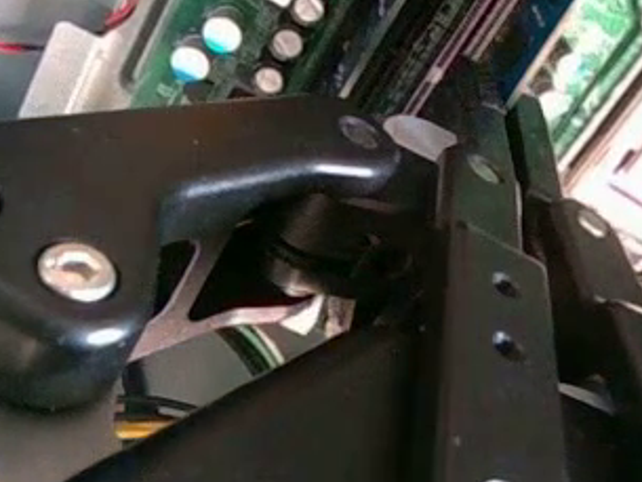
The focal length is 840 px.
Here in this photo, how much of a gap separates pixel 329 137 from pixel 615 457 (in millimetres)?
54

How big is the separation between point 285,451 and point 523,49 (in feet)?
0.365

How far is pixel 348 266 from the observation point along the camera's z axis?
11.6 centimetres

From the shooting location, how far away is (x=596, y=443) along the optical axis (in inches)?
3.47

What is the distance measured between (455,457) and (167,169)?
0.045 meters

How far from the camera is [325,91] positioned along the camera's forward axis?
0.558 feet

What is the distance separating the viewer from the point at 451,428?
73 millimetres

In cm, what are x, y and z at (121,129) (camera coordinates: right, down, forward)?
(-2.2, -1.3, 9.6)

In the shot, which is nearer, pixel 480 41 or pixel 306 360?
pixel 306 360

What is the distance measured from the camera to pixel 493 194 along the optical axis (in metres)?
0.121

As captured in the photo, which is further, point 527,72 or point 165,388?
point 165,388

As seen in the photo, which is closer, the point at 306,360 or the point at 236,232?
the point at 306,360

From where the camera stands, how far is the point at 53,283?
75mm

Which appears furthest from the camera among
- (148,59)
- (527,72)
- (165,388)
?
(165,388)

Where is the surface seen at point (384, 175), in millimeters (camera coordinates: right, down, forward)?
(9, -9, 117)

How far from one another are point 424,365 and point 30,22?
149 millimetres

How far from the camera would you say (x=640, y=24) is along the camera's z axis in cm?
16.9

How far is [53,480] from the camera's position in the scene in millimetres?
72

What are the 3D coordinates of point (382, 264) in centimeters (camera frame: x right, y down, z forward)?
(0.9, 0.3, 11.6)

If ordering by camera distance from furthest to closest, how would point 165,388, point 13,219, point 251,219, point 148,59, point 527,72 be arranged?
point 165,388 → point 148,59 → point 527,72 → point 251,219 → point 13,219

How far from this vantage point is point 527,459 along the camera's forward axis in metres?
0.073

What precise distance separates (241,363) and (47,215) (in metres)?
0.159
